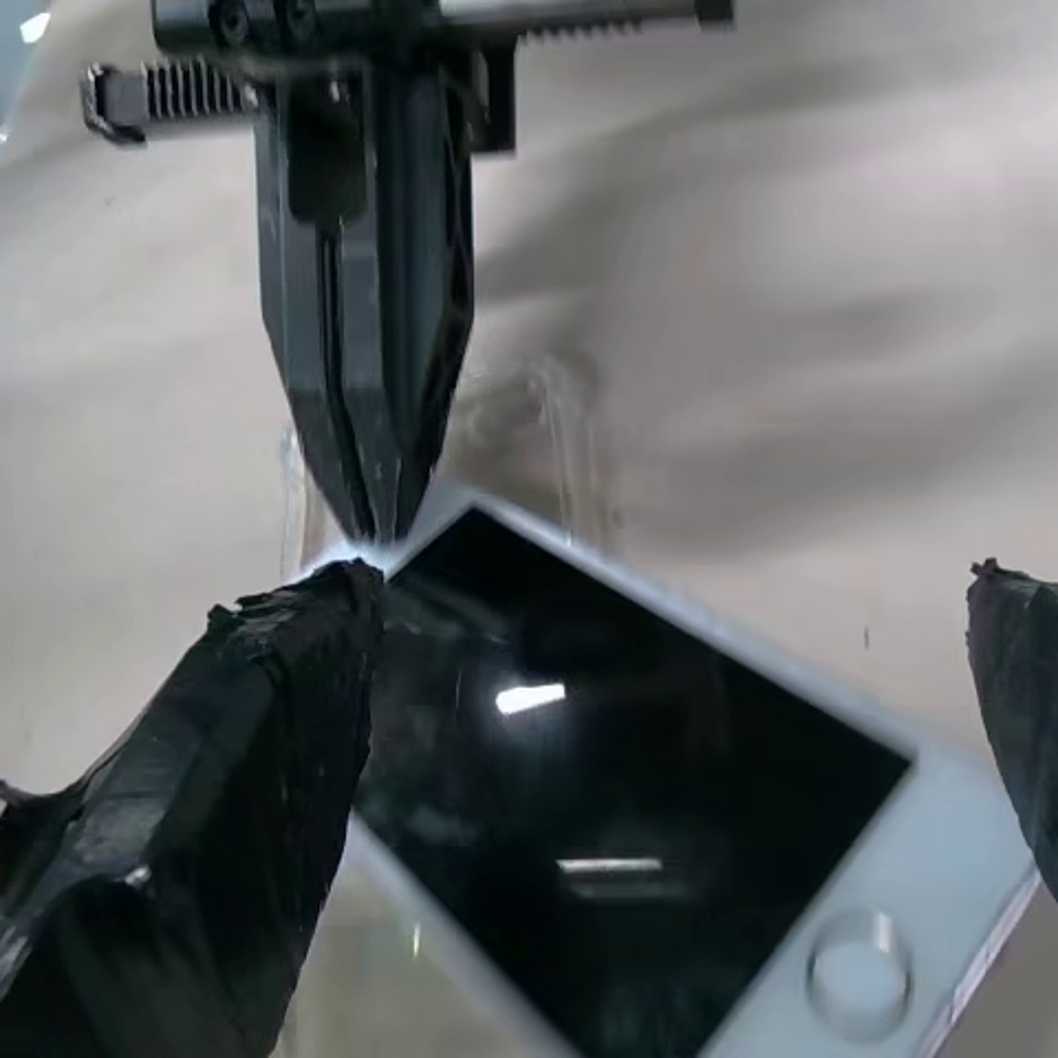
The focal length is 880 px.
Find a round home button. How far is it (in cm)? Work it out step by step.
Position in the image: (858, 964)
Endpoints: (807, 975), (911, 975)
Span in pixels = 911 − 807 = 104 px
Real span ≈ 1.1 cm
Depth = focal length × real span / span in pixels = 880 × 1.1 / 104 = 9.3 cm
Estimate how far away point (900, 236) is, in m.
0.16
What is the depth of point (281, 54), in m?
0.12
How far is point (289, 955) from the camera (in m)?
0.07
